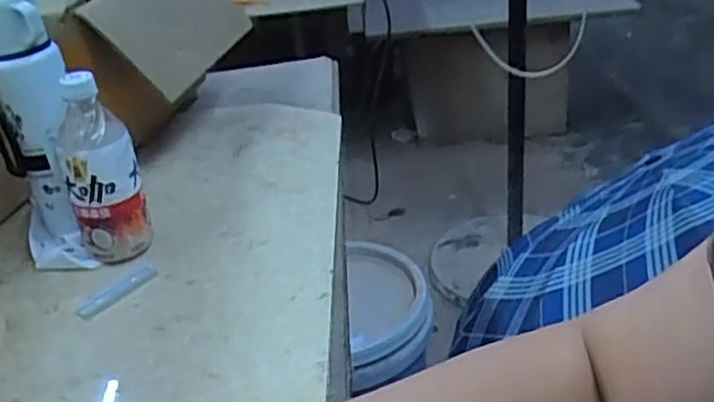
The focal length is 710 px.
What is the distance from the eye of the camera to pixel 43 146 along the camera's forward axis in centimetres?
70.3

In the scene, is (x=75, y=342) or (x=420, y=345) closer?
(x=75, y=342)

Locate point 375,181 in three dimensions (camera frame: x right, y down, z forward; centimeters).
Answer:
(5.4, -5.8, 214.3)

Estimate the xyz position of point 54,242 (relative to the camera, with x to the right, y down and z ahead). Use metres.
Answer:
(-0.309, 0.043, 0.729)

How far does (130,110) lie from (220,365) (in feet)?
1.53

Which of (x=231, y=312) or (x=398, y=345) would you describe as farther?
(x=398, y=345)

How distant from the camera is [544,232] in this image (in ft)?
3.46

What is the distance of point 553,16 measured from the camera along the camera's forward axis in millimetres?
2158

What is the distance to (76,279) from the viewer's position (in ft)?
2.29

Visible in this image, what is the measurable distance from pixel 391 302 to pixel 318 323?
520 millimetres

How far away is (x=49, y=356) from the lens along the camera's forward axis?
1.980 feet

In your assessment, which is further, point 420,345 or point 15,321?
point 420,345

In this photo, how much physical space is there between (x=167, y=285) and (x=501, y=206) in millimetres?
1484

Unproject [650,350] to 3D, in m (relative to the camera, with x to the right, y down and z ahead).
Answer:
(0.130, 0.066, 0.315)

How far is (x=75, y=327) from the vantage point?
24.98 inches

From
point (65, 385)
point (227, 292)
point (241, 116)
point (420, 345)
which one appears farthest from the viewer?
point (420, 345)

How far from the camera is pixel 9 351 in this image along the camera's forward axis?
62.5 centimetres

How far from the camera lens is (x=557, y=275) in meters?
0.88

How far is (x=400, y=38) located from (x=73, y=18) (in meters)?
2.02

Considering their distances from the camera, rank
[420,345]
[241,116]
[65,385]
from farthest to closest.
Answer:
[420,345]
[241,116]
[65,385]

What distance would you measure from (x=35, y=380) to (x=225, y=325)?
0.516ft

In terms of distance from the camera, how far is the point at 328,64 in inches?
43.63

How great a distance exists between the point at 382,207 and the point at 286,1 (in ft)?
2.07
